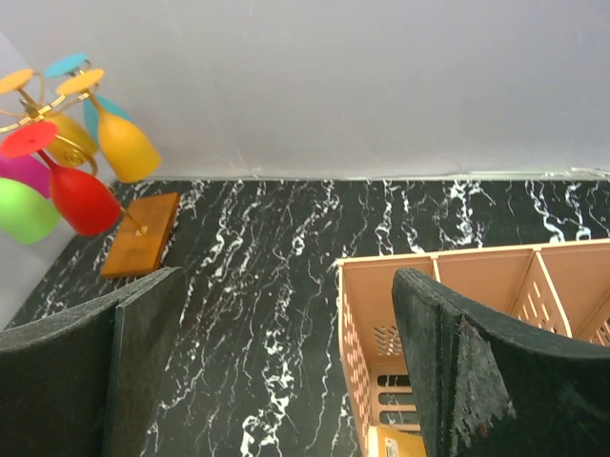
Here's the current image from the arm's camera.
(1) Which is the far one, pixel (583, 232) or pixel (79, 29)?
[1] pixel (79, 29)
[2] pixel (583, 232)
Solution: 1
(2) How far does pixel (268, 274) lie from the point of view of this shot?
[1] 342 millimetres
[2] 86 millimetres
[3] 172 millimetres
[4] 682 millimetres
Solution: 4
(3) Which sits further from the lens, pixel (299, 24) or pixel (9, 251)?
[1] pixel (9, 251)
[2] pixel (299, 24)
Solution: 1
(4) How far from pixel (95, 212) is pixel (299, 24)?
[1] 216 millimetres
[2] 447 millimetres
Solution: 2
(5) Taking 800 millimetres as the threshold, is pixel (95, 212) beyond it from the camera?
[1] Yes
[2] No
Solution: 2
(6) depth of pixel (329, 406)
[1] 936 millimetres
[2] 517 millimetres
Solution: 2
